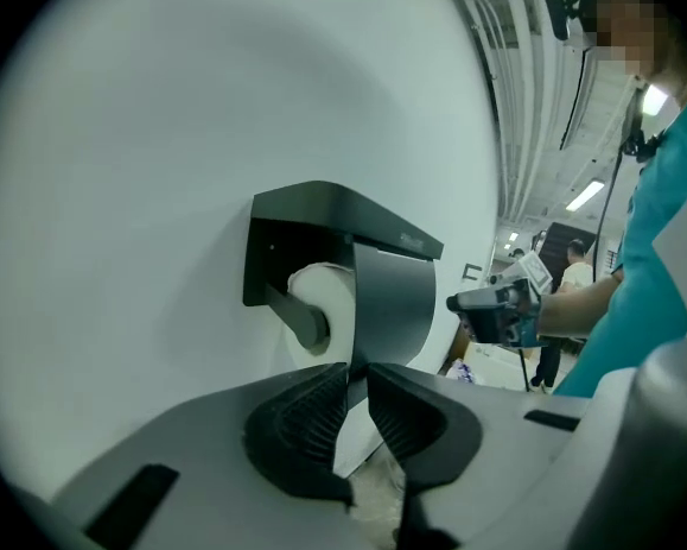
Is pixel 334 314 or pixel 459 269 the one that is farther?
pixel 459 269

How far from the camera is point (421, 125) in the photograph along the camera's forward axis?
29.0 centimetres

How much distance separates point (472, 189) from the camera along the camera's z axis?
0.742 m

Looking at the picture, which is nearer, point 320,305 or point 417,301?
point 320,305

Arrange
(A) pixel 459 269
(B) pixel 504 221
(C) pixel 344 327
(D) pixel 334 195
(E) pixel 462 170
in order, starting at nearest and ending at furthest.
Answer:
(D) pixel 334 195, (C) pixel 344 327, (E) pixel 462 170, (A) pixel 459 269, (B) pixel 504 221

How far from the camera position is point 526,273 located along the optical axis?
0.209m

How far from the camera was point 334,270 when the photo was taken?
114 mm

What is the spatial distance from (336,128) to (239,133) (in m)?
0.108

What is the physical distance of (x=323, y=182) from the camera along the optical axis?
75mm

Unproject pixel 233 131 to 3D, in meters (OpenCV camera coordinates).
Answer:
(-0.089, -0.113, 0.109)

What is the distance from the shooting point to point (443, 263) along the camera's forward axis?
600mm

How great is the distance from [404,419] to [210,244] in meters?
0.172

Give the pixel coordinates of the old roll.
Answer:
[325, 286]

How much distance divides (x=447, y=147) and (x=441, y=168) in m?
0.091

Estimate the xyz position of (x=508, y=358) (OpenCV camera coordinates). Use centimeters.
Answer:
(150.6, 77.5, 116.8)

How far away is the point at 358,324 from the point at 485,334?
11.82 inches

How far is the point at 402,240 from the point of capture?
12.8cm

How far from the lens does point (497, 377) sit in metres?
1.160
